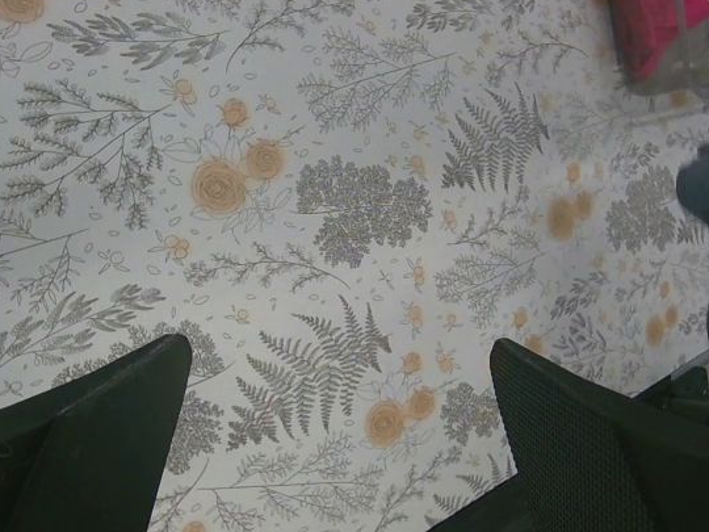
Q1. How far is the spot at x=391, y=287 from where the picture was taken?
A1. 44.2 cm

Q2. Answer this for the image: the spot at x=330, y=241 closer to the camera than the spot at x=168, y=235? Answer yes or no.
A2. no

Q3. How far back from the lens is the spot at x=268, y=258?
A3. 38.5 cm

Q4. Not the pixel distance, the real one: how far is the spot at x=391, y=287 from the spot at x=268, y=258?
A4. 11.4 cm

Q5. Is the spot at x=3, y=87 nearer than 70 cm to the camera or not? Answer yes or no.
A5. yes

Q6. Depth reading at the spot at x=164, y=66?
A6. 34.9 cm

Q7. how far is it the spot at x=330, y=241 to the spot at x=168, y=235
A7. 12.5 cm

